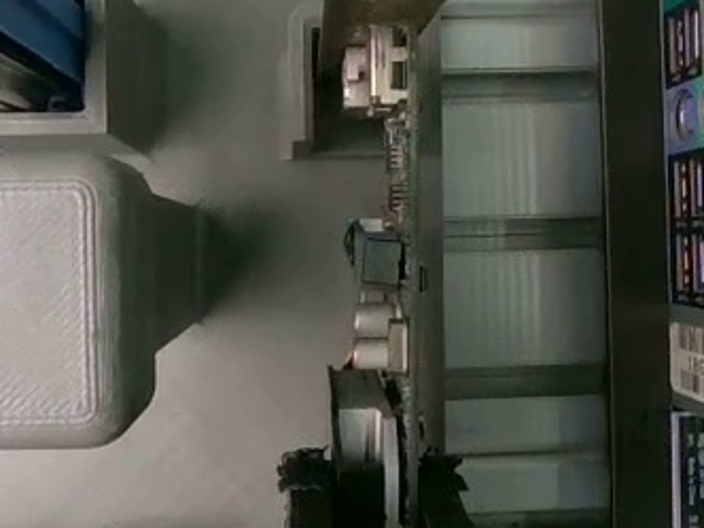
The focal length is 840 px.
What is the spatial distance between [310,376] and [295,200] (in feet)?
0.153

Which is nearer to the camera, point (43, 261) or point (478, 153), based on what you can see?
point (43, 261)

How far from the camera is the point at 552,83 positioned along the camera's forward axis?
226 millimetres

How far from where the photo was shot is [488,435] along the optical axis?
0.753 feet

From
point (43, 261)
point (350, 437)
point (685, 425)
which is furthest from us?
point (685, 425)

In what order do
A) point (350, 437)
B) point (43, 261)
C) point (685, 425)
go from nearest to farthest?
point (43, 261) < point (350, 437) < point (685, 425)

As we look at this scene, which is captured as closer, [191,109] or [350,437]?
[350,437]

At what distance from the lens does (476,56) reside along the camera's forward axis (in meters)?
0.226

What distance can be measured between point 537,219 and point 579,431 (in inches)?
2.31

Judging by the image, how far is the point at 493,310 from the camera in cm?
22.8

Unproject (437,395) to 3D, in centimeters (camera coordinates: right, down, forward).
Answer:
(2.3, 3.5, 22.6)

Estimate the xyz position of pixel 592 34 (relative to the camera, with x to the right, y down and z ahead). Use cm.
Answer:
(6.5, -6.2, 22.6)

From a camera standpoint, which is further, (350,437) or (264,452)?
(264,452)

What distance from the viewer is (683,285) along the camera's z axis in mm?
205

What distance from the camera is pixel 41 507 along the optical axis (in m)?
0.218

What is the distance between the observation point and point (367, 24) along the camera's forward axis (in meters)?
0.141

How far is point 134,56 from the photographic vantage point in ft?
0.649

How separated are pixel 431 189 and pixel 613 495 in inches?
3.59

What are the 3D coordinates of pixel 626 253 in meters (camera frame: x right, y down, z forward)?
(0.069, -0.003, 0.212)

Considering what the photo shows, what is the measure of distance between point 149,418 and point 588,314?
12.1 centimetres

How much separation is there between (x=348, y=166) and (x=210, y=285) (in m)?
0.048

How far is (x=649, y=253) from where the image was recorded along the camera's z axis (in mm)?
212

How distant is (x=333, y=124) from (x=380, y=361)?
7.7 cm
